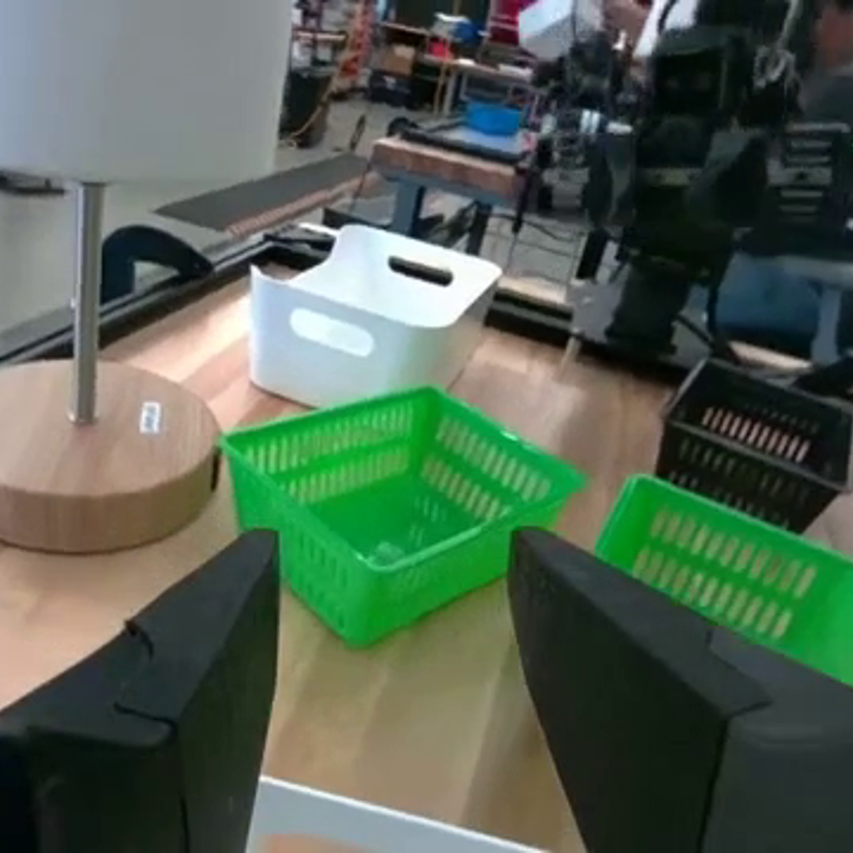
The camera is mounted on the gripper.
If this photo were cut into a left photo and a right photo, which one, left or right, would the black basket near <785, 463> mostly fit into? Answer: right
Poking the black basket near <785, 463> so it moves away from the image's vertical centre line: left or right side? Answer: left
